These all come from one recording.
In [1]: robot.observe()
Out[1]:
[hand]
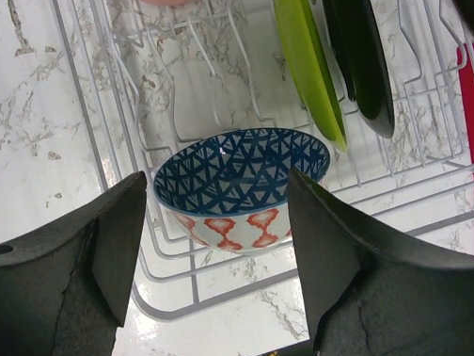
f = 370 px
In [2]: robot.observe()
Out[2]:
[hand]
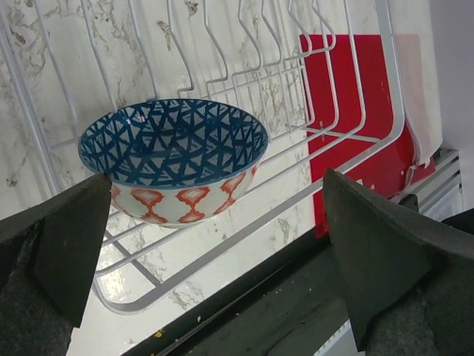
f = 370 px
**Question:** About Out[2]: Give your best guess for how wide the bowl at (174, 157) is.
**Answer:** Best guess: 4.4 in.

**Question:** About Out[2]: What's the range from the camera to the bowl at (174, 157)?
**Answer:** 11.1 in or so.

